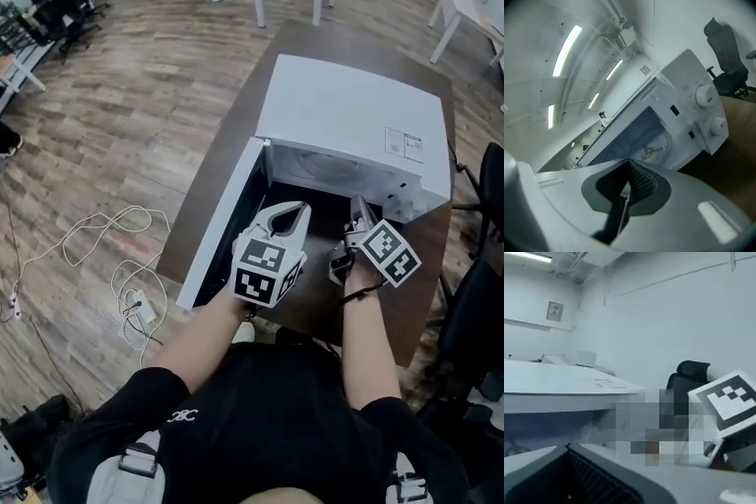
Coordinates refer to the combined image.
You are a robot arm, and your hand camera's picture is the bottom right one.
<question>Which one is more in the foreground, the microwave at (522, 382) or the spot at (657, 261)? Answer in a sentence.</question>
<answer>It looks like the microwave at (522, 382) is nearer.</answer>
<question>Is the spot at (601, 333) nearer to the point the photo was taken from than the spot at (655, 274)?</question>
<answer>no</answer>
<question>Camera distance of the spot at (567, 404)? Tell me briefly.</question>
<answer>Somewhere near 0.24 metres.</answer>
<question>Work out whether the spot at (516, 322) or the spot at (560, 376) is the more distant one. Answer in a sentence.</question>
<answer>I think the spot at (516, 322).</answer>
<question>Could you work out the distance between the spot at (601, 333) and the microwave at (522, 382)? Answer in a sentence.</question>
<answer>I'd say 3.40 metres.</answer>
<question>how far is it the spot at (571, 295) to the spot at (655, 274)
Tell me briefly.</question>
<answer>Just about 3.18 metres.</answer>
